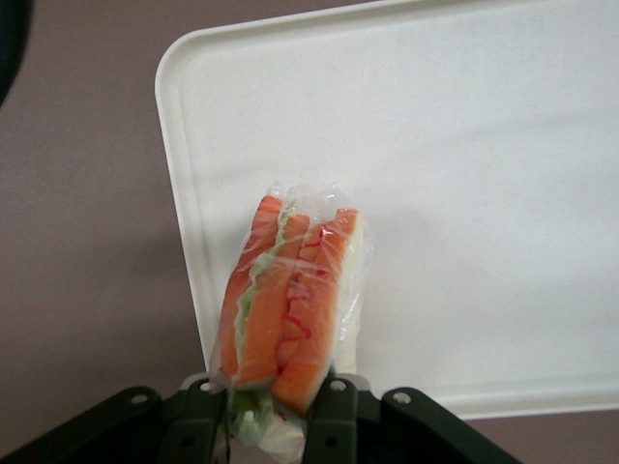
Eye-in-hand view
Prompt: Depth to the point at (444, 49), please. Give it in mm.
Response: approximately 222 mm

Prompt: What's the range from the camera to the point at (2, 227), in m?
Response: approximately 0.263 m

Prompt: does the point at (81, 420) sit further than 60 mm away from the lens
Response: yes

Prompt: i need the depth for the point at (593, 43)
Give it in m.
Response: approximately 0.217 m

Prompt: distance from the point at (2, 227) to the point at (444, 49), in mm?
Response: approximately 318 mm

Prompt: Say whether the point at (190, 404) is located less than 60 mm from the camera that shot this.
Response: no

